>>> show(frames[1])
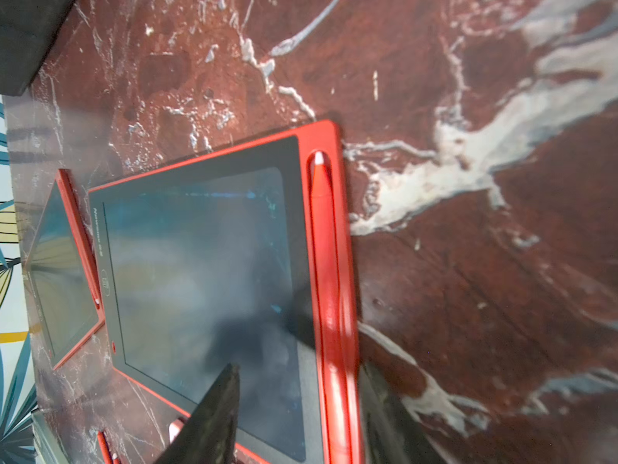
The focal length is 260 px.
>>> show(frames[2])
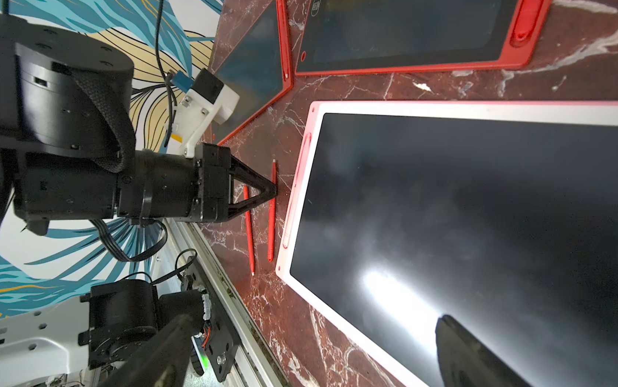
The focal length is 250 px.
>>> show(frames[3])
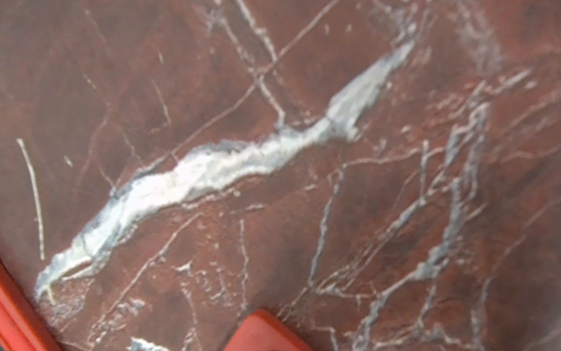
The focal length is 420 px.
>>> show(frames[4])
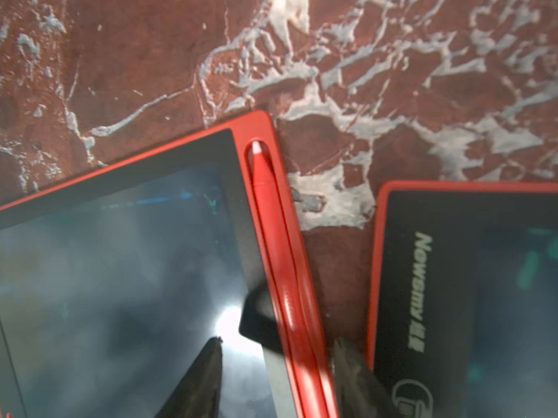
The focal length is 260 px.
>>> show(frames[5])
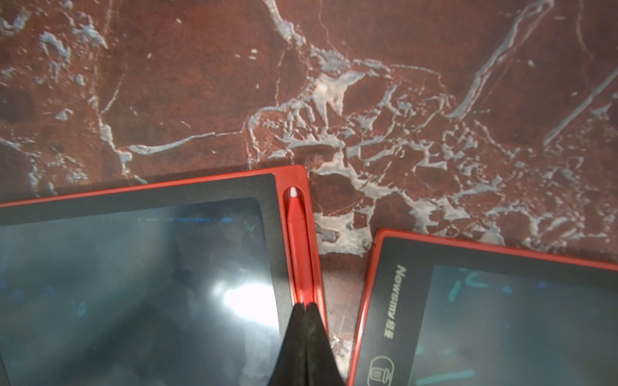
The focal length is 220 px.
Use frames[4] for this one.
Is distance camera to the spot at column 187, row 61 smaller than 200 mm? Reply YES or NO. YES
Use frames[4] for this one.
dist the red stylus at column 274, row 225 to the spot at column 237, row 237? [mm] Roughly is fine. 17 mm
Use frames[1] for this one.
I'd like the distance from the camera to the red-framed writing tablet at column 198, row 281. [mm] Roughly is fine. 139 mm
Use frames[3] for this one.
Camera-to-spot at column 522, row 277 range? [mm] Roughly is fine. 79 mm
